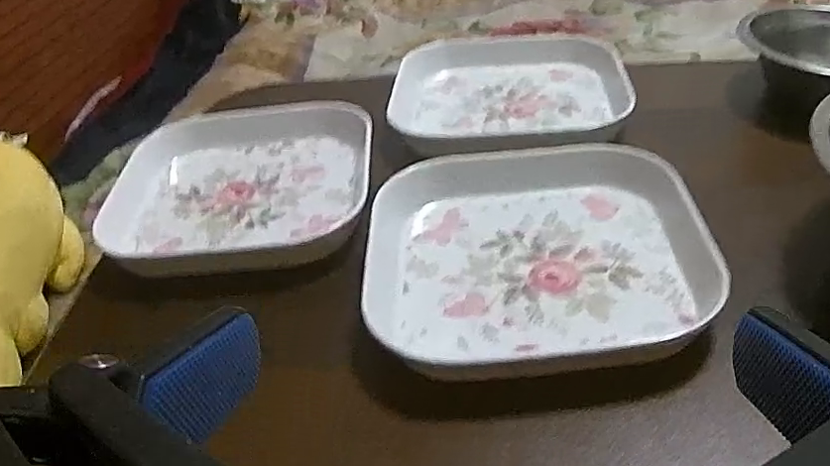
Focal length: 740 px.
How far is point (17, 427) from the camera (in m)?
0.077
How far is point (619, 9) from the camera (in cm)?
139.7
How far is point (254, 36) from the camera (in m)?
1.248
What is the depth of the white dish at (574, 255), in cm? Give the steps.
Actual size ≈ 14.7 cm
Edges: (363, 277), (716, 246)
Apparent size = sqrt((716 - 363)^2 + (277 - 246)^2) = 354 px
Distance from the camera = focal length * actual size / apparent size = 740 * 14.7 / 354 = 30.7 cm
